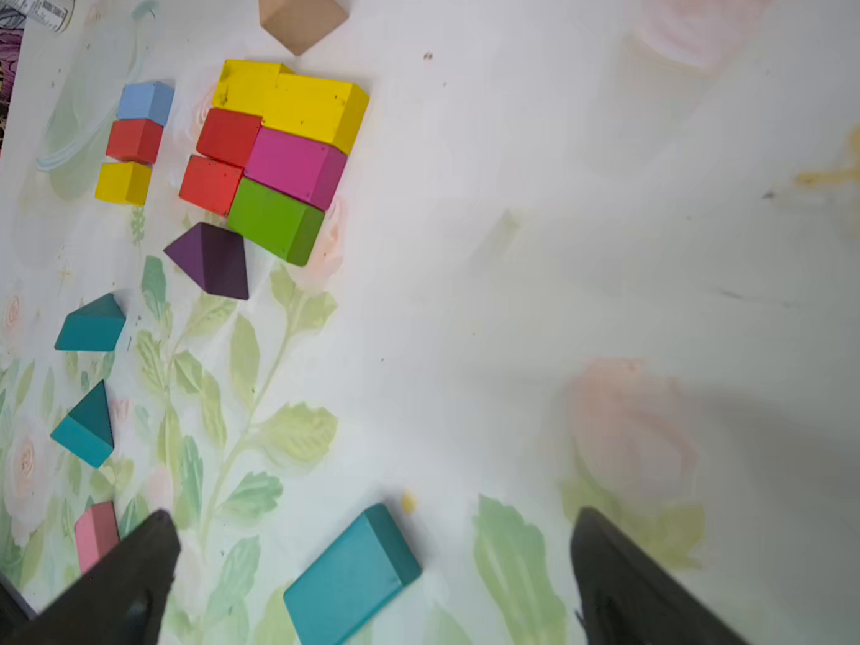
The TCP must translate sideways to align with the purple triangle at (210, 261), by 9.5 cm to the left.
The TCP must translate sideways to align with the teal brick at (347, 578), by 1.1 cm to the left.
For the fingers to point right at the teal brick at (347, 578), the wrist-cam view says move down.
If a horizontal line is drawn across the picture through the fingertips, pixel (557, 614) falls below it.
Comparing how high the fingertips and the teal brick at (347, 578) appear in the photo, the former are higher.
